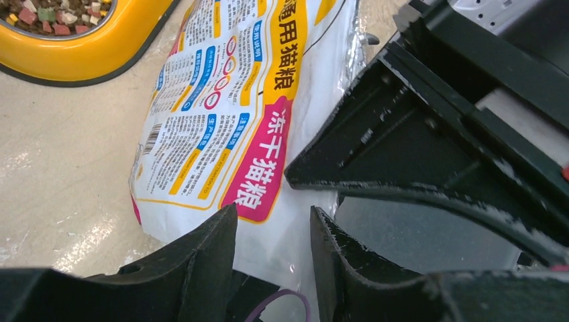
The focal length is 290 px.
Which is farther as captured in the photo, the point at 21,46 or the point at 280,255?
the point at 21,46

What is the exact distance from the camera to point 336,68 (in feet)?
0.538

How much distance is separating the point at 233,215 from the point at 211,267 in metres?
0.042

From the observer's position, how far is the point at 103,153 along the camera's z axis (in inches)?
14.29

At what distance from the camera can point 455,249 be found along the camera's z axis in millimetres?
538

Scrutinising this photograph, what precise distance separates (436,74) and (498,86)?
2.4cm

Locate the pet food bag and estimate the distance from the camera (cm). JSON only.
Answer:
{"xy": [228, 121], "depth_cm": 21.6}

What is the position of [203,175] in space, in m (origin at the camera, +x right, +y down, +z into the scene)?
(-0.062, 0.009, 0.209)

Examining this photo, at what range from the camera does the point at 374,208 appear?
48.7 cm

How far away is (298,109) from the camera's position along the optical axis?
17.7cm

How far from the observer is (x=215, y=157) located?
209 millimetres

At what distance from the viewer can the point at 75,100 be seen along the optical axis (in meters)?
0.360

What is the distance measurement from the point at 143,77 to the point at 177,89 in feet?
0.488

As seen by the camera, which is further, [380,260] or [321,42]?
[321,42]

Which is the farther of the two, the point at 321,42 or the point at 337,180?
the point at 321,42

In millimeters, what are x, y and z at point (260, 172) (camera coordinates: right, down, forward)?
(-18, 5, 183)

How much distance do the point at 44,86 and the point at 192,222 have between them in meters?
0.310

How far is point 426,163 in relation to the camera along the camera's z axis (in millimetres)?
114
